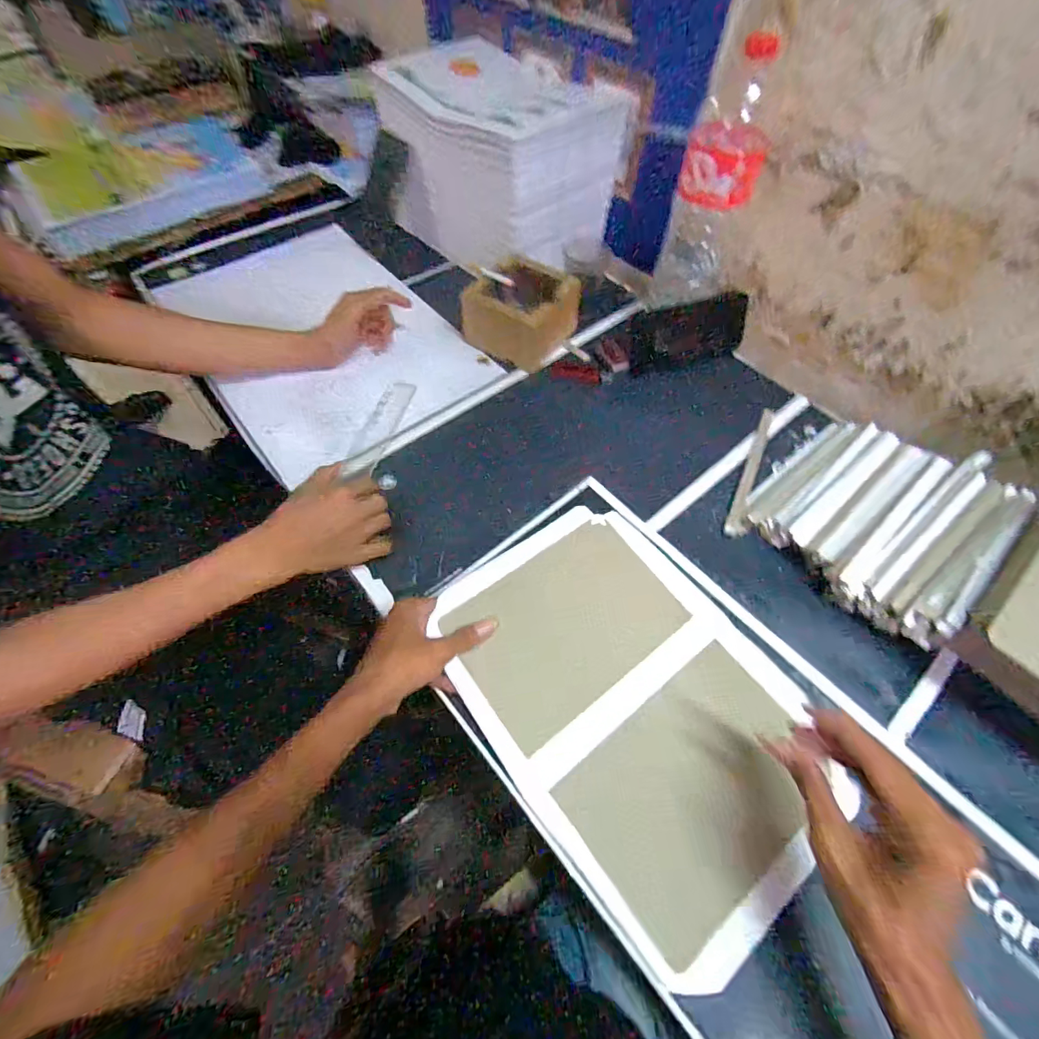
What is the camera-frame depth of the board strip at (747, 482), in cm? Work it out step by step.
Opposite edges: (774, 412), (733, 538)
True span across the view ≈ 16.2 cm
Span in the image = sqrt((774 - 733)^2 + (538 - 412)^2) = 133 px
Focal length ≈ 470 px
Depth = focal length * true span / span in the image = 470 * 16.2 / 133 = 57.2 cm
